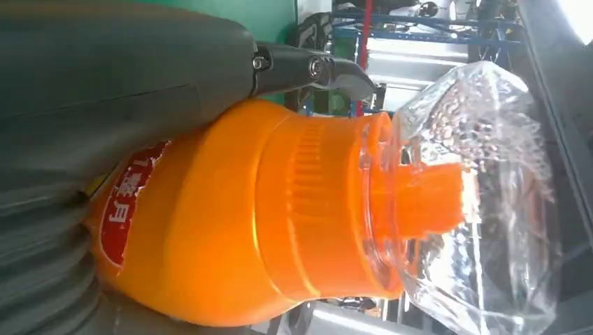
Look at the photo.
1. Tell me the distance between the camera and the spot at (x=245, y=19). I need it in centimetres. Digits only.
58.6
